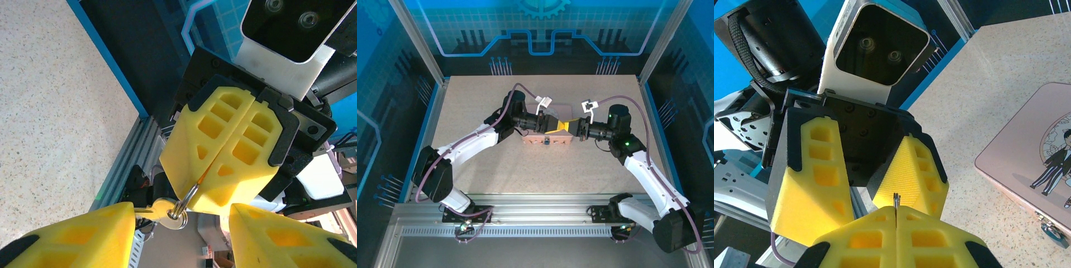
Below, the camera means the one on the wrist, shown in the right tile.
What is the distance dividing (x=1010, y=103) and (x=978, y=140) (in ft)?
0.351

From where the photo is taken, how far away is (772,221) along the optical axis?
94mm

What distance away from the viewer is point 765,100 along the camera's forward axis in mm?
203

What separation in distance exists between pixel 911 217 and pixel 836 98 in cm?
8.7

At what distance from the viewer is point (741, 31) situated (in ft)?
0.518

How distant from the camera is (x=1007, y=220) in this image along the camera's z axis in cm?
33.7

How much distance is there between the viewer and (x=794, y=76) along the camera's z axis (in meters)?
0.183

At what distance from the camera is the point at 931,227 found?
7.2 centimetres

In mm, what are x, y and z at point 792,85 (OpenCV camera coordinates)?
(-90, -45, 193)

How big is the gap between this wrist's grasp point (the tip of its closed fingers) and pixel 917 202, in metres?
0.029

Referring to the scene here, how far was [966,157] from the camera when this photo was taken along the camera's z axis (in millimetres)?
465

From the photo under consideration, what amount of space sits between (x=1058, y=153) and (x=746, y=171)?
0.799 metres

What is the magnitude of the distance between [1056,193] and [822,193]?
26.1 cm

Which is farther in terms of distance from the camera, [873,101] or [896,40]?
[873,101]

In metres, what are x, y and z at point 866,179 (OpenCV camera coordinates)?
(-0.022, 0.035, 0.175)

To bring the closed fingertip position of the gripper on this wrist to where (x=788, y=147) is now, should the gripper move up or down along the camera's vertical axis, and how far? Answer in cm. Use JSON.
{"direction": "up", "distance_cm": 3.0}

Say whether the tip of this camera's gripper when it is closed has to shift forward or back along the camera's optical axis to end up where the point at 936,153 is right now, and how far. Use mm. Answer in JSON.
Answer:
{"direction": "forward", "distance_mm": 55}

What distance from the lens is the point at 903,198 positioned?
0.131 meters

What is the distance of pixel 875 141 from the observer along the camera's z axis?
16.3cm

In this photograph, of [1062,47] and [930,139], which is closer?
[930,139]

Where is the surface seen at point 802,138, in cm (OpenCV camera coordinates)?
(-4.2, 0.1, 9.9)

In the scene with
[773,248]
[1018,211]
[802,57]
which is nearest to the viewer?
[802,57]

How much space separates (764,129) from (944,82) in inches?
23.78

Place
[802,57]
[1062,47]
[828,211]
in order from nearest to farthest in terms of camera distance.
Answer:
[828,211] < [802,57] < [1062,47]

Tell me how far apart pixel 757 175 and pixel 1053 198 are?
78.9 cm

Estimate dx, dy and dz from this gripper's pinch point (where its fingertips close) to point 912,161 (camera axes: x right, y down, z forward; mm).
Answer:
(10, -20, 38)
